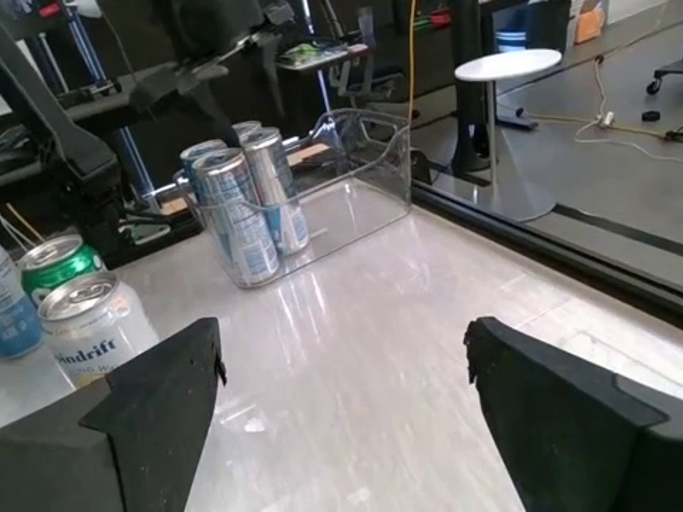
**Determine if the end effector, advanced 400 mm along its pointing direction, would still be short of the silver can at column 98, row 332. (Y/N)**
N

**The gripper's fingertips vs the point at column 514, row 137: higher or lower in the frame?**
lower

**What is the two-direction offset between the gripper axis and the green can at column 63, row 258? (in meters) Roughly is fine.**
left by 0.21 and down by 0.08

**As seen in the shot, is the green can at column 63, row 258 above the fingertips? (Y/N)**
Y

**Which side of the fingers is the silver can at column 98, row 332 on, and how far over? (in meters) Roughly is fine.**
left by 0.14

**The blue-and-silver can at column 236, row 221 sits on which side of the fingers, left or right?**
left

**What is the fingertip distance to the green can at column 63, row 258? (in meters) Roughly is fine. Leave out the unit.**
0.34

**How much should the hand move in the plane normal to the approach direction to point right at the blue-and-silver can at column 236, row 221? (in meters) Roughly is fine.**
left by 0.08 and down by 0.07

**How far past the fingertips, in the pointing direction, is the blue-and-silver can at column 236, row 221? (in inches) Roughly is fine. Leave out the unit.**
14

